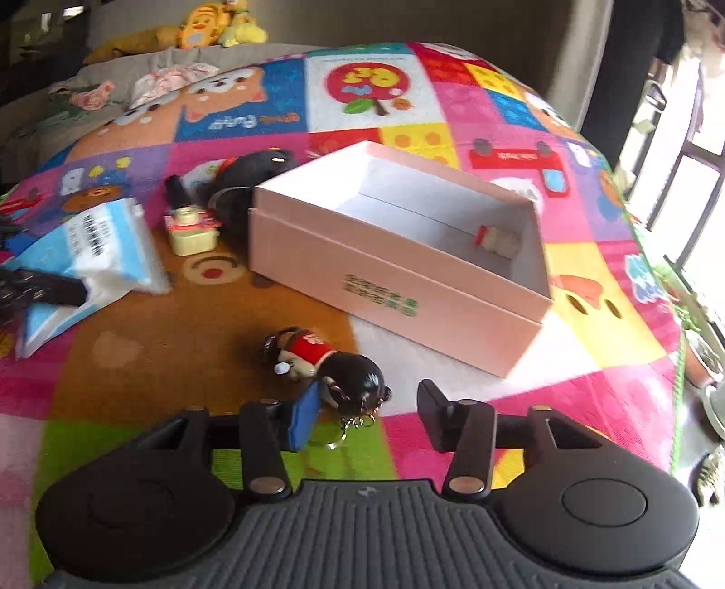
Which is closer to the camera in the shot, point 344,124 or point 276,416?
point 276,416

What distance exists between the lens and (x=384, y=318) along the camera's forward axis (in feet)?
0.73

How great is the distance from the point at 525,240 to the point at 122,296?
35.1 centimetres

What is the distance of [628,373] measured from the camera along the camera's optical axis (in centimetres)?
23.7

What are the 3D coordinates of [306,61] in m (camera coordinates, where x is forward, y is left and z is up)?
(0.465, 0.102, 0.419)

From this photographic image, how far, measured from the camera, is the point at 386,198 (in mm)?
376

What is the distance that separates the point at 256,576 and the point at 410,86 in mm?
574

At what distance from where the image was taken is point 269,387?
7.01 inches

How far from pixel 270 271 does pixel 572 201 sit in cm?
44.3

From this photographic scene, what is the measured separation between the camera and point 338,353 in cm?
14.7

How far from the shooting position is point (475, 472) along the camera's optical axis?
6.1 cm

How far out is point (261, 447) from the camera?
0.230 feet

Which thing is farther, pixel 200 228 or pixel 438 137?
pixel 438 137

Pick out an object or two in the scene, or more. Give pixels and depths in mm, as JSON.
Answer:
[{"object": "open pink box", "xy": [345, 267], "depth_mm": 210}, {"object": "mat", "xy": [150, 345], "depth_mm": 178}, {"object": "doll keychain", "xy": [326, 369], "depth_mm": 140}]

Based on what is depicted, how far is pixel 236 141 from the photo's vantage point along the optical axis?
396 millimetres

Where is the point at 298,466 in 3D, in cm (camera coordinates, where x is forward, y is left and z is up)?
(14.6, 3.2, -7.6)

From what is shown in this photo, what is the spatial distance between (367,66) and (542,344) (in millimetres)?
505
